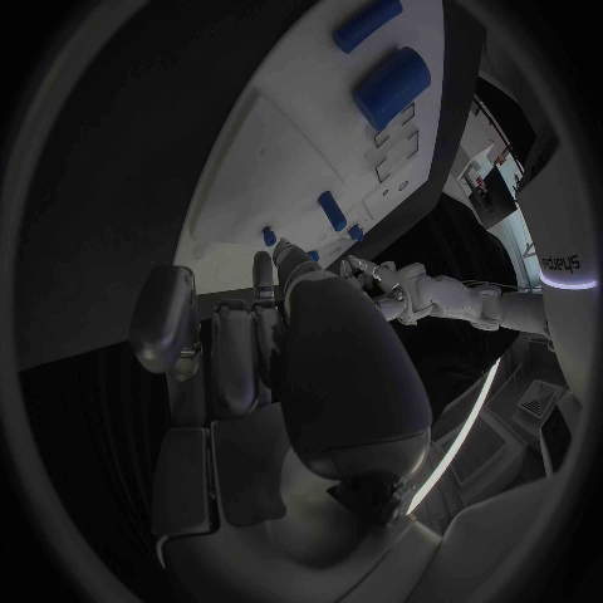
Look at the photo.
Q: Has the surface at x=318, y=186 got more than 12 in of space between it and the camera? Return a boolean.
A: false
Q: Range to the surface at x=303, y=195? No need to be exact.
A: approximately 16 cm
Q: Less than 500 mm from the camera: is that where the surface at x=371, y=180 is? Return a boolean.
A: true
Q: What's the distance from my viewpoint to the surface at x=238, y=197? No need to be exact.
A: approximately 12 cm
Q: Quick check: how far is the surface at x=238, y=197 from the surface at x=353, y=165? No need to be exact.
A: approximately 14 cm
